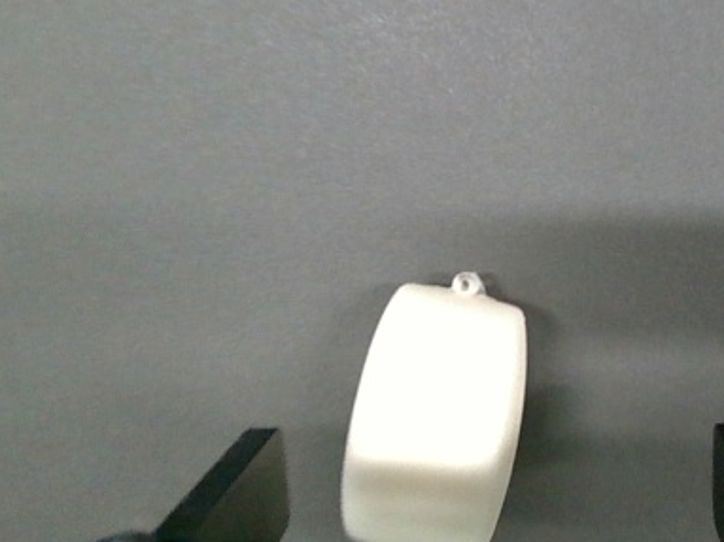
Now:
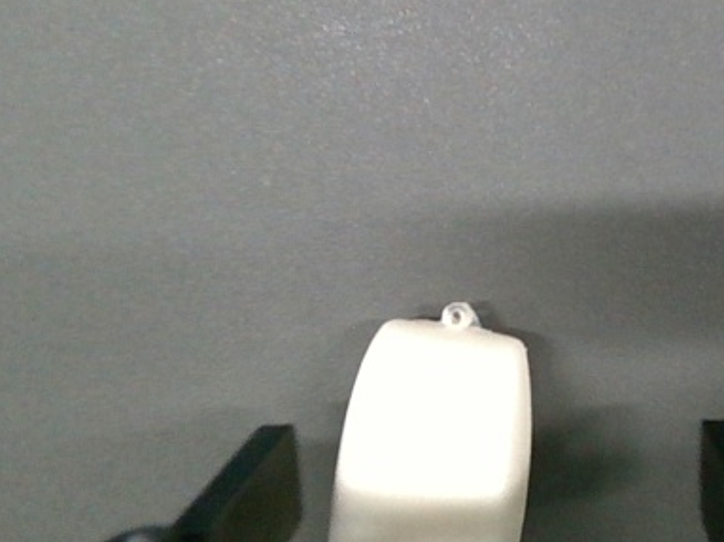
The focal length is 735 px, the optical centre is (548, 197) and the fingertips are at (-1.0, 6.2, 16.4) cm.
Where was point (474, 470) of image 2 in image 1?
[472, 425]
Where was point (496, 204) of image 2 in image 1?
[506, 188]
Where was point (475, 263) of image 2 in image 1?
[484, 239]
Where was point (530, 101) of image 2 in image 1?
[543, 97]
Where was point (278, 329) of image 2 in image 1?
[303, 286]
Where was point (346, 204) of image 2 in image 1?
[372, 179]
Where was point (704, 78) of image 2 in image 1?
[699, 88]
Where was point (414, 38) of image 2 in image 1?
[444, 35]
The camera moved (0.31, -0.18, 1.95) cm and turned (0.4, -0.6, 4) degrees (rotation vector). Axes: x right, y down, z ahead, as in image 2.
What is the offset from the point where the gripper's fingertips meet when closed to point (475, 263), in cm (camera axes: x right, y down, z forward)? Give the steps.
Match in image 1: (484, 239)
Lens distortion: small
Without the rotation = (484, 239) rotated by (-0.4, 0.6, -4) degrees = (495, 248)
Parallax in x = 495 - 475 = 20 px
Pixels from centre = 495 - 548 = -53 px
Depth = (focal length * move right - pixels from centre * move ahead) / parallax = (735 * 0.31 - (-53) * 1.95) / 20 = (227.85 - (-103.35)) / 20 = 331.2 / 20 = 16.6 cm
Right of the camera = (x - centre x) * depth / focal length = (475 - 548) * 16.6 / 735 = -1.6 cm
Down from the camera = (y - centre y) * depth / focal length = (263 - 197) * 16.6 / 735 = 1.5 cm
Offset = (right, down, depth) - fingertips = (-1.6, 1.5, 16.6) - (-1.0, 6.2, 16.4) = (-0.6, -4.7, 0.2) cm
Between the fingers? no
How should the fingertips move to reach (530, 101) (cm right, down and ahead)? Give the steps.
Match in image 1: (543, 97)
Lens distortion: small
Without the rotation = (543, 97) rotated by (-0.4, 0.6, -4) degrees = (544, 103)
Parallax in x = 544 - 530 = 14 px
Pixels from centre = 544 - 548 = -4 px
Depth = (focal length * move right - pixels from centre * move ahead) / parallax = (735 * 0.31 - (-4) * 1.95) / 14 = (227.85 - (-7.8)) / 14 = 235.65 / 14 = 16.8 cm
Right of the camera = (x - centre x) * depth / focal length = (530 - 548) * 16.8 / 735 = -0.4 cm
Down from the camera = (y - centre y) * depth / focal length = (101 - 197) * 16.8 / 735 = -2.2 cm
Offset = (right, down, depth) - fingertips = (-0.4, -2.2, 16.8) - (-1.0, 6.2, 16.4) = (0.6, -8.4, 0.4) cm
Between the fingers? no
